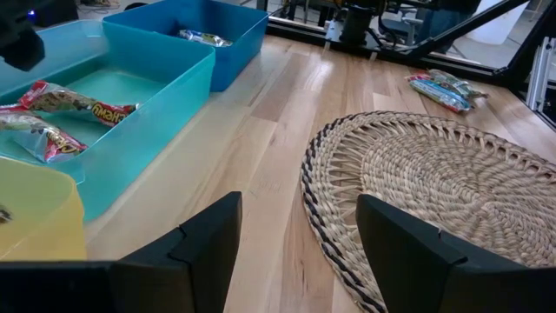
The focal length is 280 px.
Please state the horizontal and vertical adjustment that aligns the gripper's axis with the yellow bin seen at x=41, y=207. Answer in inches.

It's 6.3 inches to the left and 1.3 inches down in the gripper's frame.

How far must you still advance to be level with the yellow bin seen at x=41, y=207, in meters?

0.057 meters from the fingertips.

